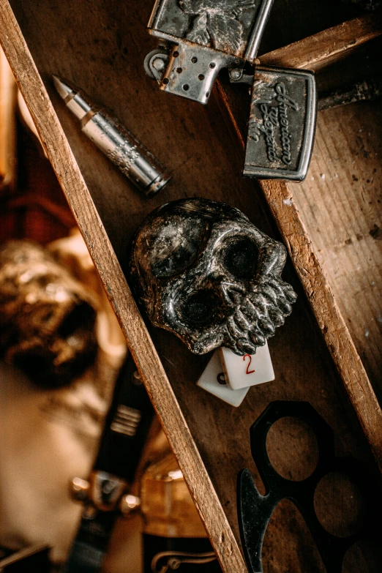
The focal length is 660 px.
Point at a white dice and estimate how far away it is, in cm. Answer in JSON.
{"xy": [246, 367], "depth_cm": 22.9}
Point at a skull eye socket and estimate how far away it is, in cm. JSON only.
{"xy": [241, 258], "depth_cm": 21.6}
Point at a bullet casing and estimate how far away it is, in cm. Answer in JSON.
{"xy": [113, 139], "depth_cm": 23.6}
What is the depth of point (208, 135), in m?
0.250
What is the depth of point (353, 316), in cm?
24.2
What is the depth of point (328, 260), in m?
0.243
